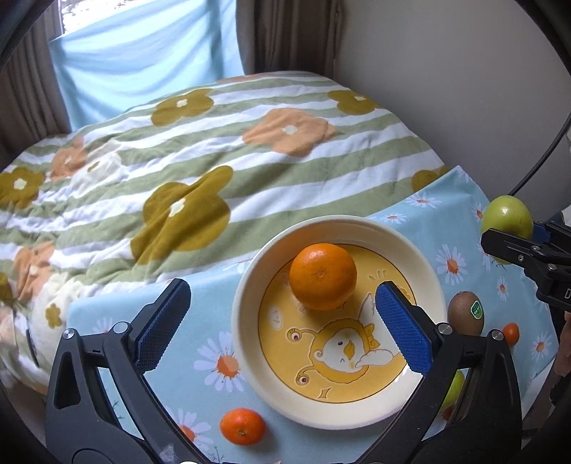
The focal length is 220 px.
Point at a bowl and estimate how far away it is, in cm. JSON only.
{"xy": [328, 369], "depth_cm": 15.9}
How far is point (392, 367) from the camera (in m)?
0.155
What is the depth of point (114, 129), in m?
0.633
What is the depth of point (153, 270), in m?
0.385
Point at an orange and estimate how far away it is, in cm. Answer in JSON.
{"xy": [324, 270], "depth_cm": 16.7}
